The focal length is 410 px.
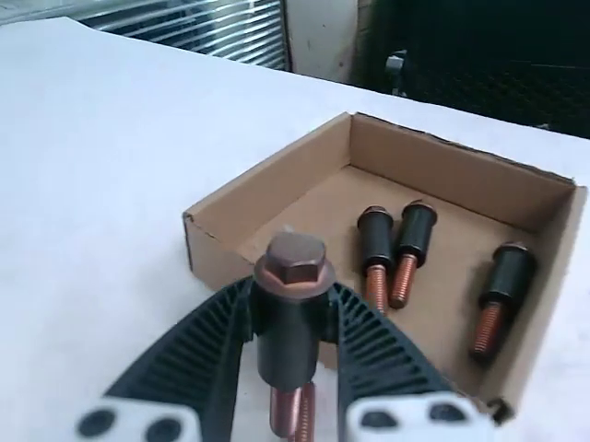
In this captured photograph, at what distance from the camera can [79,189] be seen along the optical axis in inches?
11.19

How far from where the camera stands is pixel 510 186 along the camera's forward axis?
0.25 metres

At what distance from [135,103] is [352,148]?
217 mm

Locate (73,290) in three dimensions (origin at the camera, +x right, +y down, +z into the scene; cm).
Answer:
(-11.9, 3.6, 21.8)

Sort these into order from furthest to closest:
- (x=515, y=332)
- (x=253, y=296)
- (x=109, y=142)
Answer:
(x=109, y=142) → (x=515, y=332) → (x=253, y=296)

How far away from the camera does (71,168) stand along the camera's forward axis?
0.30 m

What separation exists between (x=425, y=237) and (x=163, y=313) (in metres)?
0.14

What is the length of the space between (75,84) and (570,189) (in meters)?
0.43

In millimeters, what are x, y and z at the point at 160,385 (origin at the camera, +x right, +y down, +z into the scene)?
(-28, 33, 84)

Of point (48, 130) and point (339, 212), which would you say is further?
point (48, 130)

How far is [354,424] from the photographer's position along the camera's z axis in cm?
7.3

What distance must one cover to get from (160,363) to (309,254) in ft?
0.14

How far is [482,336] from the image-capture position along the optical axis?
0.19 metres

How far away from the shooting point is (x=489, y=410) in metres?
0.14

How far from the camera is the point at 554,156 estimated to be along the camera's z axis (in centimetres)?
34.2

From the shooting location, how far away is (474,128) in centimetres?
37.4

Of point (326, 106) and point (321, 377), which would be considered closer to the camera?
point (321, 377)
